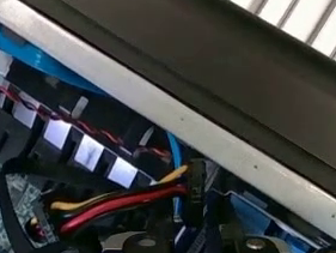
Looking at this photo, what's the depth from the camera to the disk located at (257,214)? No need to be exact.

around 17 centimeters

